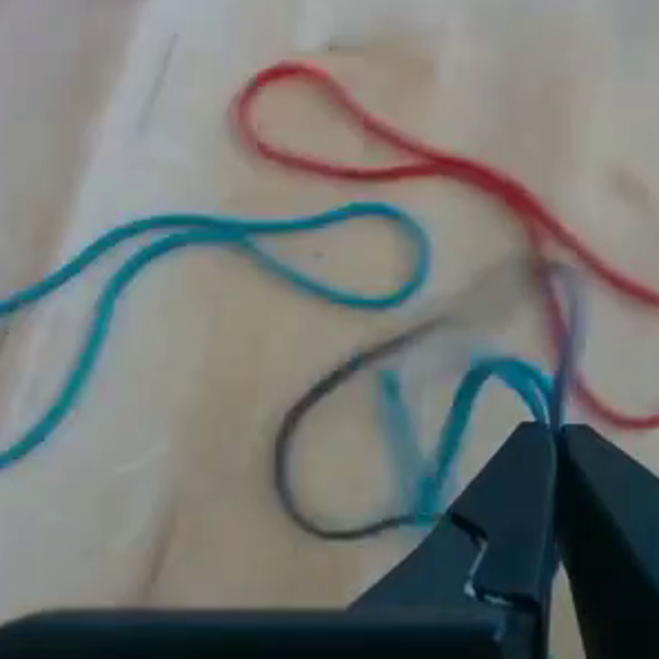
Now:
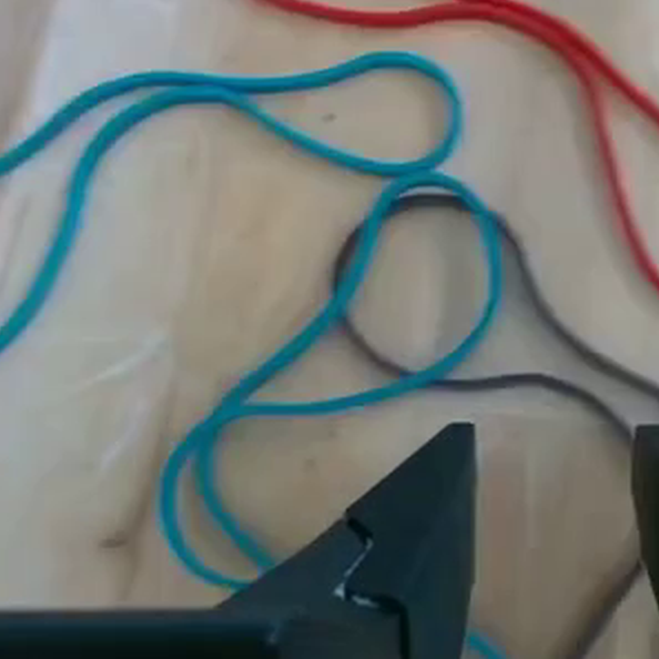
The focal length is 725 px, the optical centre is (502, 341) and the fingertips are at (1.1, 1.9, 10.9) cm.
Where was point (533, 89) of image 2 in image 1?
[487, 236]
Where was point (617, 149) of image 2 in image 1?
[557, 288]
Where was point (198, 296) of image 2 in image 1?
[203, 407]
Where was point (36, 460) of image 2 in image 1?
[58, 545]
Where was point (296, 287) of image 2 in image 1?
[285, 401]
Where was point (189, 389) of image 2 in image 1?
[192, 487]
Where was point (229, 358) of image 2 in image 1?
[228, 461]
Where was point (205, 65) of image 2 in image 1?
[215, 208]
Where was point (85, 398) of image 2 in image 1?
[104, 490]
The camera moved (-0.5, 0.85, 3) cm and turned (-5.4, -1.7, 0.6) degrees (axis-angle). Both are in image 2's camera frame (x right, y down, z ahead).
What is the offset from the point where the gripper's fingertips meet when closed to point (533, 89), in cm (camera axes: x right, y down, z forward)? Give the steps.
Same point in image 1: (487, 236)
Lens distortion: small
With the camera's turn undone = (487, 236) rotated by (5.4, 1.7, -0.6) degrees = (507, 165)
Shift in y = 165 - 89 = 76 px
Pixels from centre = 165 - 341 = -176 px
Depth = (focal length * move down - pixels from centre * move ahead) / shift = (725 * 0.85 - (-176) * 3) / 76 = (616.25 - (-528)) / 76 = 1144.25 / 76 = 15.1 cm
Right of the camera = (x - centre x) * depth / focal length = (533 - 502) * 15.1 / 725 = 0.6 cm
Down from the camera = (y - centre y) * depth / focal length = (89 - 341) * 15.1 / 725 = -5.2 cm
From the fingertips = (right, down, depth) - fingertips = (0.6, -5.2, 15.1) - (1.1, 1.9, 10.9) = (-0.5, -7.1, 4.2) cm
If I closed now, would that point be between the fingertips? no
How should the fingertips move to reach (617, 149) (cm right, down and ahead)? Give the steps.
Same point in image 1: (557, 288)
Lens distortion: small
With the camera's turn undone = (557, 288) rotated by (5.4, 1.7, -0.6) degrees = (579, 218)
Shift in y = 218 - 149 = 69 px
Pixels from centre = 218 - 341 = -123 px
Depth = (focal length * move down - pixels from centre * move ahead) / shift = (725 * 0.85 - (-123) * 3) / 69 = (616.25 - (-369)) / 69 = 985.25 / 69 = 14.3 cm
Right of the camera = (x - centre x) * depth / focal length = (617 - 502) * 14.3 / 725 = 2.3 cm
Down from the camera = (y - centre y) * depth / focal length = (149 - 341) * 14.3 / 725 = -3.8 cm
From the fingertips = (right, down, depth) - fingertips = (2.3, -3.8, 14.3) - (1.1, 1.9, 10.9) = (1.2, -5.7, 3.4) cm
If I closed now, would that point be between the fingertips? no
